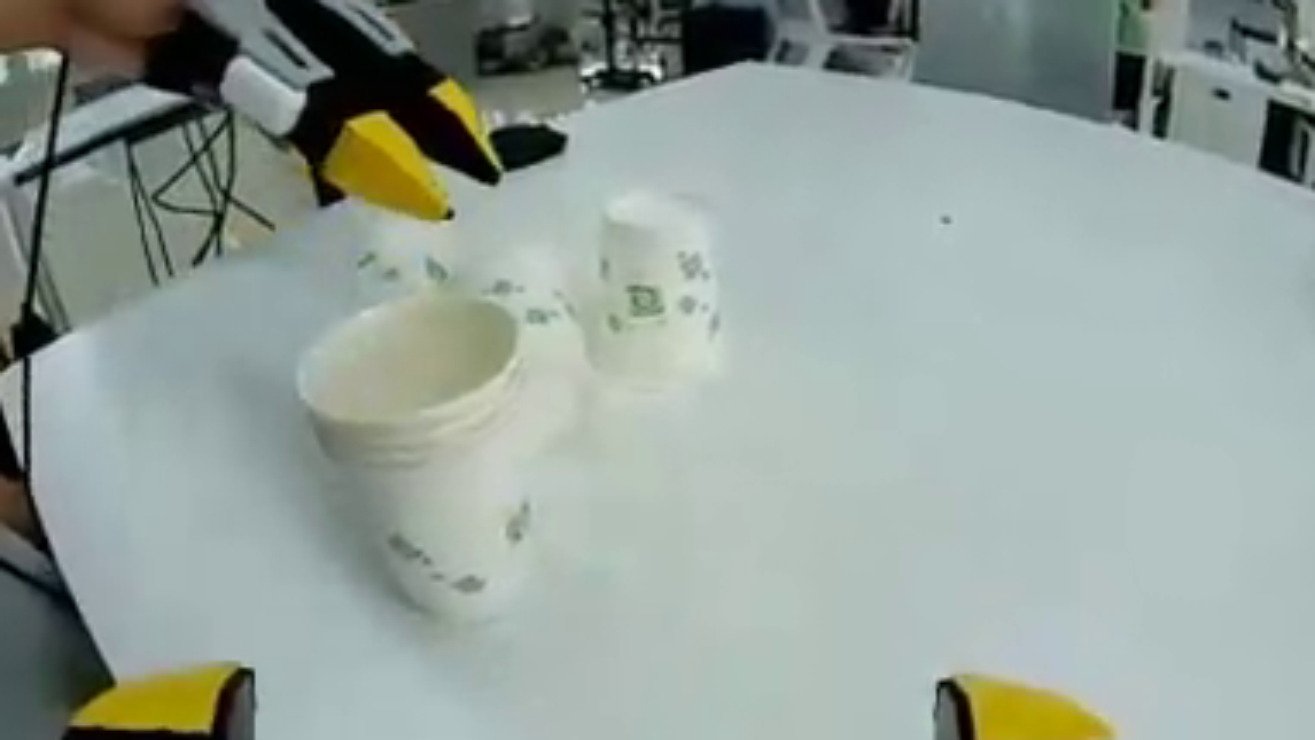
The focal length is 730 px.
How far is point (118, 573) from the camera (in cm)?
26.9
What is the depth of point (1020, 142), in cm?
75.4
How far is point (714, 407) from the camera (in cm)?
35.3
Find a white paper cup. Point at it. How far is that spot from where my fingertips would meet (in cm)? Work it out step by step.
Where the fingertips would meet: pixel (649, 628), depth ≈ 12.8 cm
White paper cup: pixel (414, 387), depth ≈ 24.7 cm
Ahead = object depth - fingertip depth = 24.7 - 12.8 = 11.9 cm
Right of the fingertips ≈ -7.2 cm
Down from the fingertips ≈ -3.6 cm
Distance = √(ahead² + right² + down²) = √(11.9² + (-7.2)² + (-3.6)²) = 14.4 cm
